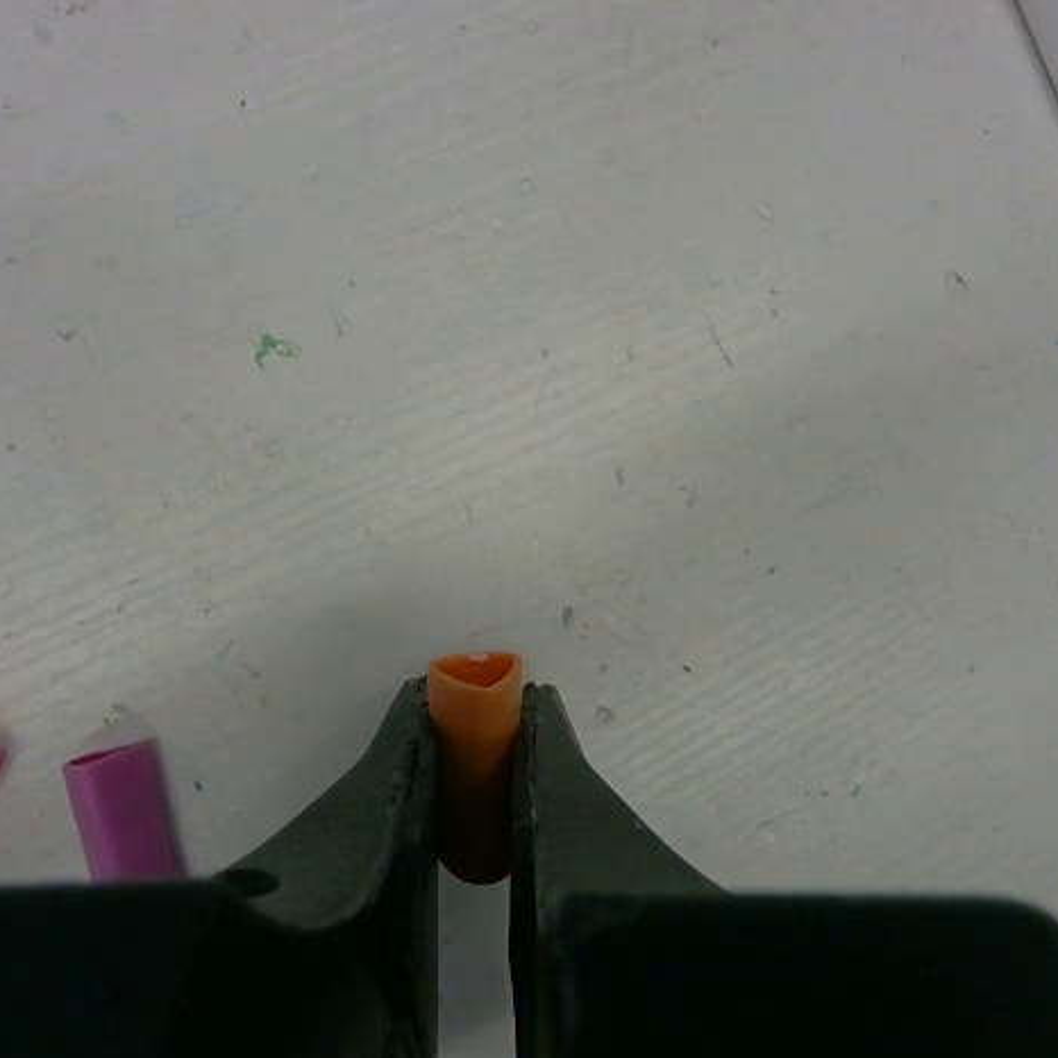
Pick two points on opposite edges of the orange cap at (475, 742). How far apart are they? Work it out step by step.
Actual size ≈ 3.2 cm
Edge pixels: (475, 655), (475, 882)
Apparent size = 882 - 655 = 227 px
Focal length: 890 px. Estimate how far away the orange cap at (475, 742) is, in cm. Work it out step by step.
Depth = focal length * actual size / apparent size = 890 * 3.2 / 227 = 12.5 cm
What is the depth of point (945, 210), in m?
0.172
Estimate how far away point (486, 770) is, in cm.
12.2
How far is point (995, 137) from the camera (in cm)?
17.4
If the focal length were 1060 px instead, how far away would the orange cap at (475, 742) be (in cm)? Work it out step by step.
Depth = focal length * actual size / apparent size = 1060 * 3.2 / 227 = 14.9 cm
